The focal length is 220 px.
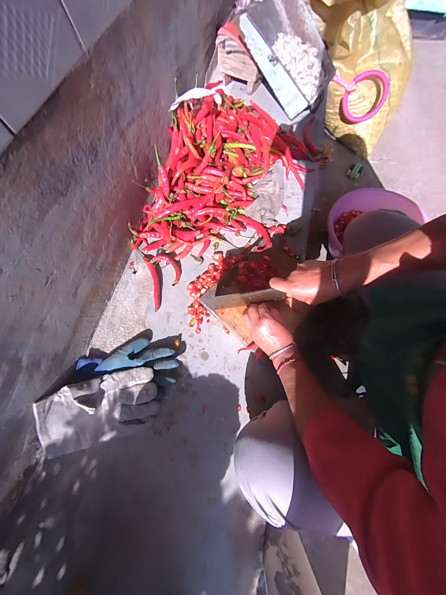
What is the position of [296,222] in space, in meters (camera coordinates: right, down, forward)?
(0.209, -0.212, 0.611)

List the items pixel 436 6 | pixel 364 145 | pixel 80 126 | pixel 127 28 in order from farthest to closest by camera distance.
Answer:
pixel 436 6 → pixel 364 145 → pixel 127 28 → pixel 80 126

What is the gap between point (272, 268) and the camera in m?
0.520

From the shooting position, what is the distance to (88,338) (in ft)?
1.636

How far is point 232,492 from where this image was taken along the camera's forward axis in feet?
1.327

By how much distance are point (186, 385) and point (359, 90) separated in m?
1.318

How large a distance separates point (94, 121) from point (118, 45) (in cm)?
17.2

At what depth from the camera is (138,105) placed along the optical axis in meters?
0.512

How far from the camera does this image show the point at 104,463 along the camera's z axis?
43.2 centimetres

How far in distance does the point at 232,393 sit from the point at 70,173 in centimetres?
52.2

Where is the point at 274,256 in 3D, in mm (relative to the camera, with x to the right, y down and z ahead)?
(130, -104, 545)

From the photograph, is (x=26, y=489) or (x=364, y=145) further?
(x=364, y=145)

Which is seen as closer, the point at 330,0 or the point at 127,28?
the point at 127,28

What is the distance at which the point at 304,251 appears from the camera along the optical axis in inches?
22.83

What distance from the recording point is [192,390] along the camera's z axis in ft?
1.531

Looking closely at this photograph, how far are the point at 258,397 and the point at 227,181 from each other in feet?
1.772

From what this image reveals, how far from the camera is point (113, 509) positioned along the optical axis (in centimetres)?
41.0

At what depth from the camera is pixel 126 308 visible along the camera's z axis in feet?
1.766

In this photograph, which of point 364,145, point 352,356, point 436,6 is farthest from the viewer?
point 436,6

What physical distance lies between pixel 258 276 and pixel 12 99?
0.472 meters

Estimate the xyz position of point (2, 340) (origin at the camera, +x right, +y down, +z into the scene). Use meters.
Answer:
(-0.336, 0.066, 0.328)

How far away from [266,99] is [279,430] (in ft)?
3.642

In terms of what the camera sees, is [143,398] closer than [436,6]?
Yes
